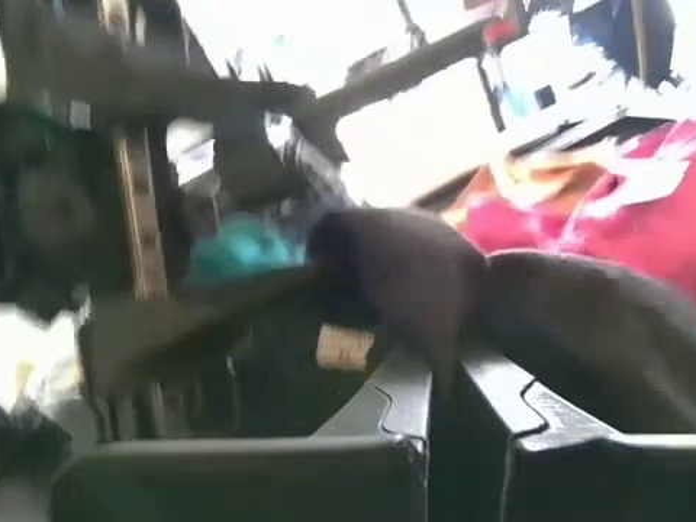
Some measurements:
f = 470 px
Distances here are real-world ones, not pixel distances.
[INFO] line length pixel (456, 405) to pixel (234, 110): 4 inches.
[INFO] camera distance difference pixel (138, 242) vs pixel (456, 405): 4 inches.
[INFO] pixel (77, 81) to pixel (18, 495) dist: 16 inches.
[INFO] further back: pixel (253, 96) or pixel (12, 357): Pixel (12, 357).
